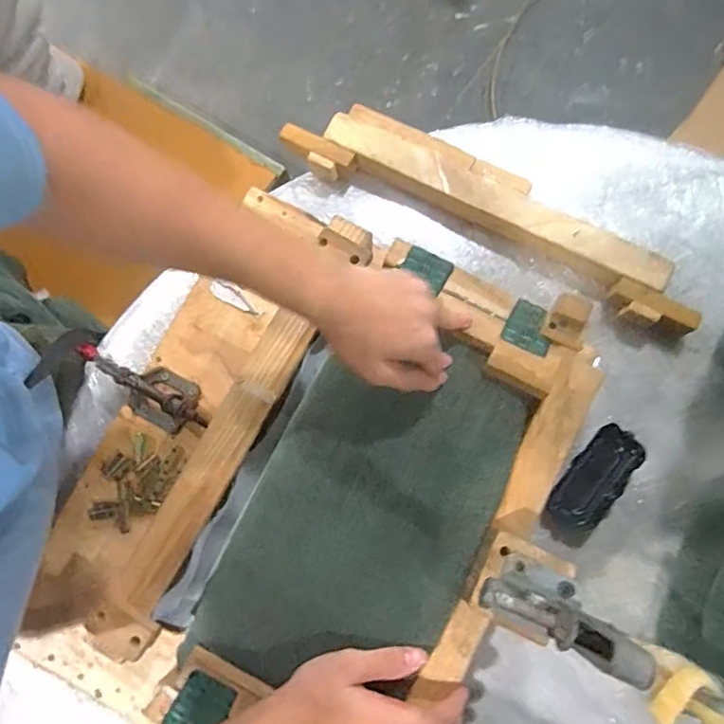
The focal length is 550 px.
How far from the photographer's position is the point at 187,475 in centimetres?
53.7

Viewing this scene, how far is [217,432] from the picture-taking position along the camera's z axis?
0.54 m

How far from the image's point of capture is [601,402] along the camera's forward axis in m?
0.59

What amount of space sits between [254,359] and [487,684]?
39.9 cm

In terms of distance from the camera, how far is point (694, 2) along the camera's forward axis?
1.59 meters

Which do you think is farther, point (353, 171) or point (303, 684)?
point (353, 171)

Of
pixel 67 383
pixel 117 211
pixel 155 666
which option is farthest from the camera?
pixel 67 383

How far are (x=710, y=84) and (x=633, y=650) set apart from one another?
5.557 ft

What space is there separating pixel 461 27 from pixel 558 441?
4.931 ft

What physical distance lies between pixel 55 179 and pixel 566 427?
46.5cm

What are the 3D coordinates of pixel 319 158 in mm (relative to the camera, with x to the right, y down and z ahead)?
(-48, -230, 619)

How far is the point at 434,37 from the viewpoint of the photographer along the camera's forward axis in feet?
5.17

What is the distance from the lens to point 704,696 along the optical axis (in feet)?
0.84

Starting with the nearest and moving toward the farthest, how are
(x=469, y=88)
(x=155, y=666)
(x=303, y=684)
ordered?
1. (x=303, y=684)
2. (x=155, y=666)
3. (x=469, y=88)

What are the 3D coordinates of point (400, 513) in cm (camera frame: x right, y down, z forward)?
(3.5, 14.0, 50.5)

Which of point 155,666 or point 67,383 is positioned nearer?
point 155,666

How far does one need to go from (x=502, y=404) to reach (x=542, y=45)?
58.86 inches

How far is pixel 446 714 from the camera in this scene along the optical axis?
1.501ft

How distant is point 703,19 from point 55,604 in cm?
205.7

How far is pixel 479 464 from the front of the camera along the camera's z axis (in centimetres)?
51.2

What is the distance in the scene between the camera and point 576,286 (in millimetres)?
608

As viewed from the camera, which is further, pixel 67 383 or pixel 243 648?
pixel 67 383

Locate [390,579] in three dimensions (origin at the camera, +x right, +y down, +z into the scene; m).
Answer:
(0.026, 0.196, 0.492)
